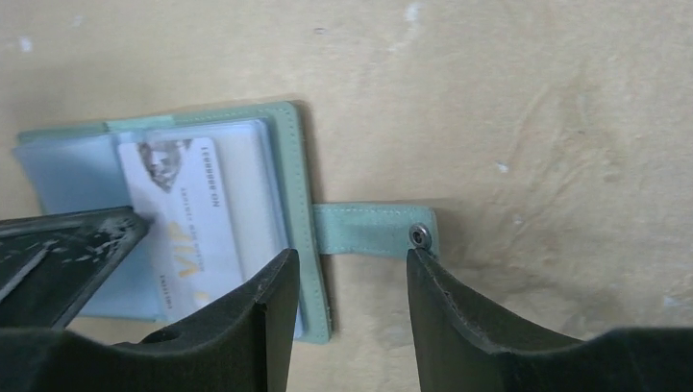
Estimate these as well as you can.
[INFO] the spot at 674,361 vs the spot at 21,102 farther: The spot at 21,102
[INFO] the spot at 464,221 depth (from camera): 150 mm
[INFO] the spot at 259,180 camera depth: 164 mm
[INFO] sensor-to-spot at 172,197 distance: 183 mm
[INFO] the spot at 668,25 depth value: 114 mm
[INFO] the spot at 172,197 → the spot at 21,102 length: 106 mm
[INFO] distance camera to the spot at 511,382: 48 mm
[INFO] est. distance the spot at 259,180 to the spot at 464,221: 79 mm
